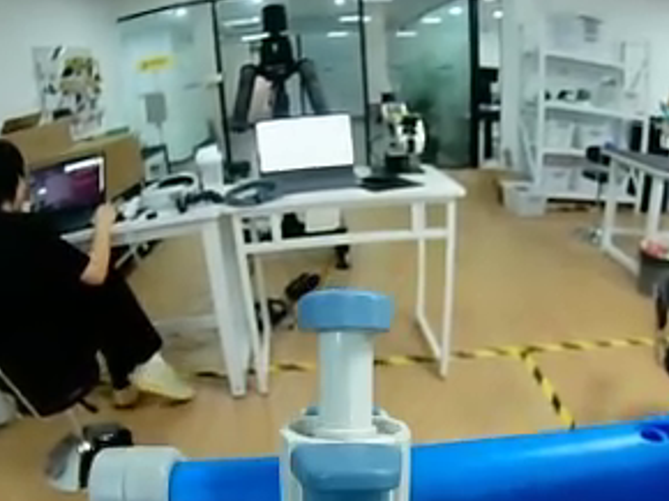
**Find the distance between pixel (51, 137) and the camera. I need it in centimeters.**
305.4cm

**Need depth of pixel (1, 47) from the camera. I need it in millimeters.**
2748mm

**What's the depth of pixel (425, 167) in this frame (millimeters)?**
1969mm

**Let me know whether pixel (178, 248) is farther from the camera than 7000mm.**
no

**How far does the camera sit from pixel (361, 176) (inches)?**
70.6in

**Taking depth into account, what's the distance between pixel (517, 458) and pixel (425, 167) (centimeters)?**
193.0cm

